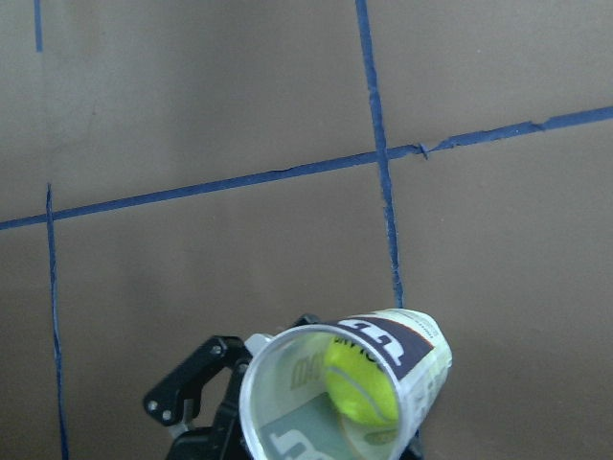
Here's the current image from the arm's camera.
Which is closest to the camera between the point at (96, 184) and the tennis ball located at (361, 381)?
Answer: the tennis ball located at (361, 381)
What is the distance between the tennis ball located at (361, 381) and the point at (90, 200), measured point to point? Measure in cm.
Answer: approx. 40.3 cm
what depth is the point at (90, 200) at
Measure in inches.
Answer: approx. 20.0 in
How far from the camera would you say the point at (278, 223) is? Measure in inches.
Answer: approx. 17.0 in
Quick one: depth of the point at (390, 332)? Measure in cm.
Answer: approx. 22.9 cm
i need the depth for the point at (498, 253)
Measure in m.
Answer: approx. 0.368 m
